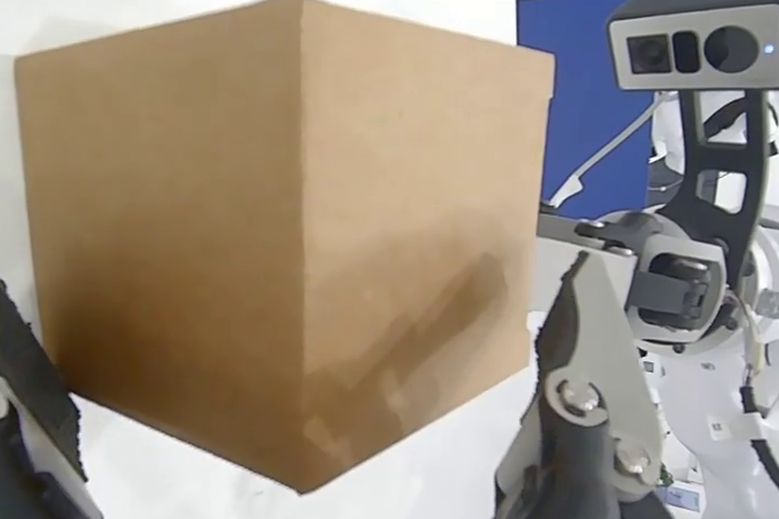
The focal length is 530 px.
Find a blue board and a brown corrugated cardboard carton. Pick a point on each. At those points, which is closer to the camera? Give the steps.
Blue board: pixel (588, 111), depth ≈ 102.8 cm
Brown corrugated cardboard carton: pixel (282, 209), depth ≈ 8.6 cm
Comparison: 8.6 < 102.8
Closer to the camera: brown corrugated cardboard carton
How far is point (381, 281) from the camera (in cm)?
10.1
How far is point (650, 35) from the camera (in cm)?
20.3
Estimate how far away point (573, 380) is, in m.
0.089
